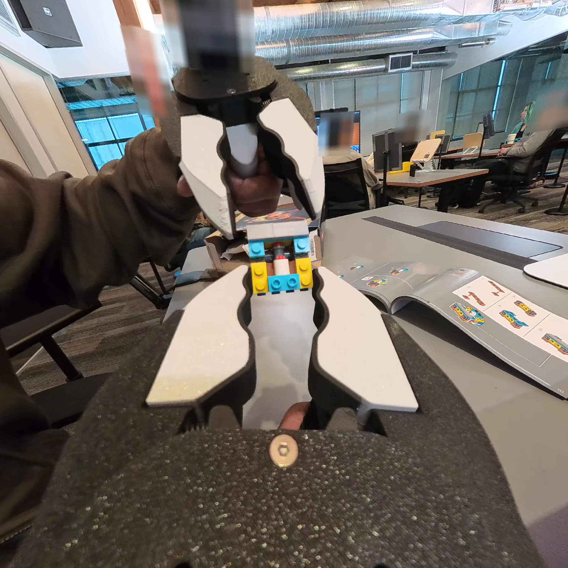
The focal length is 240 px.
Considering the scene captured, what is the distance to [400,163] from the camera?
1.939 meters

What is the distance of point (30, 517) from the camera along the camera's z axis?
0.194 metres

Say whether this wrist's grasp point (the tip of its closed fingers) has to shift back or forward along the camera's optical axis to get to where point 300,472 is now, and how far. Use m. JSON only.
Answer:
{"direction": "back", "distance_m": 0.098}

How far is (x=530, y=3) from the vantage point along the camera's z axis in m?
4.058

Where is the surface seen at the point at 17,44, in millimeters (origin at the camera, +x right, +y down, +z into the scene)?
(-2760, -2475, 2466)

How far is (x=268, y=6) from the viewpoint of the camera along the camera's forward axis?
3.478m

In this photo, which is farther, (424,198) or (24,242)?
(424,198)

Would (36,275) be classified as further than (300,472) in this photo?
Yes

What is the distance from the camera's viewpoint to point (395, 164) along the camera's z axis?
1.971m

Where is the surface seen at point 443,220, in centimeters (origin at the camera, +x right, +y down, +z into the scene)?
(42.7, -17.0, 63.8)

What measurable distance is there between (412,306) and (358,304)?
0.278 meters

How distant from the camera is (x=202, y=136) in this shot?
14.7cm

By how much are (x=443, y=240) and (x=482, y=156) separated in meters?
4.515

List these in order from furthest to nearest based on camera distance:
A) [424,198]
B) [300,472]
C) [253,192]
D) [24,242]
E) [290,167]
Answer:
[424,198]
[24,242]
[253,192]
[290,167]
[300,472]

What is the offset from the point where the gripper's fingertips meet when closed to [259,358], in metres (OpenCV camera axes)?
(-0.029, 0.099, 0.143)

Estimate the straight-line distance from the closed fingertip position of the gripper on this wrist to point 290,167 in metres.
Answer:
0.063

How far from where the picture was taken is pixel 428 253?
47.5 centimetres

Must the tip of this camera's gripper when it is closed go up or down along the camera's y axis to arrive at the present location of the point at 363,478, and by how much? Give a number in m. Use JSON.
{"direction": "down", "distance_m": 0.046}

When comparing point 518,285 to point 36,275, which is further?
point 518,285

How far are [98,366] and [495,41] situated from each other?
8.540m

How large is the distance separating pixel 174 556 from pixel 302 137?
0.175 m

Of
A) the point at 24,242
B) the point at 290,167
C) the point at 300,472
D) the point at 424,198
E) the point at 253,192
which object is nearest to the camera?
the point at 300,472

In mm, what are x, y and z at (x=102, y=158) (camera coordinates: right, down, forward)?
(-3269, -2257, 4292)

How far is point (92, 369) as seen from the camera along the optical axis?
1415 mm

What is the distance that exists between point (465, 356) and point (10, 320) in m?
0.489

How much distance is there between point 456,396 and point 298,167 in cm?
12.8

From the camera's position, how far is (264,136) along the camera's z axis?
0.157 metres
